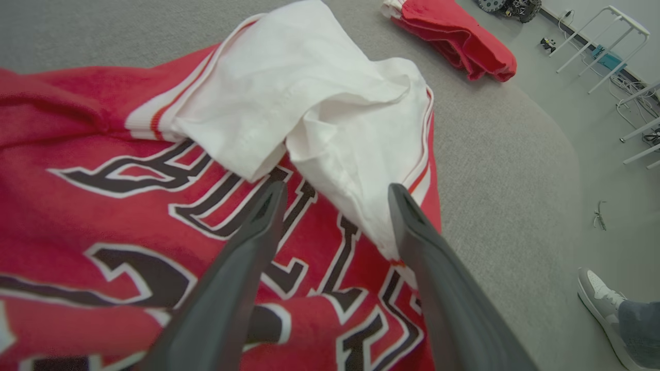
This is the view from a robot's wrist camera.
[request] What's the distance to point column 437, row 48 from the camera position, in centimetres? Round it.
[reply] 29
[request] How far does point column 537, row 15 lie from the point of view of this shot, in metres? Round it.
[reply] 2.47
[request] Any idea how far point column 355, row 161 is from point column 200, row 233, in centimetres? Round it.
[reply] 7
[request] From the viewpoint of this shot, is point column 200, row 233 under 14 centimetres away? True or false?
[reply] true
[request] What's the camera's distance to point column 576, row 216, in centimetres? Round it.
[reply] 25
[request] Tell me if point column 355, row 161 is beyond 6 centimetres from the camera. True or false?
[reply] true
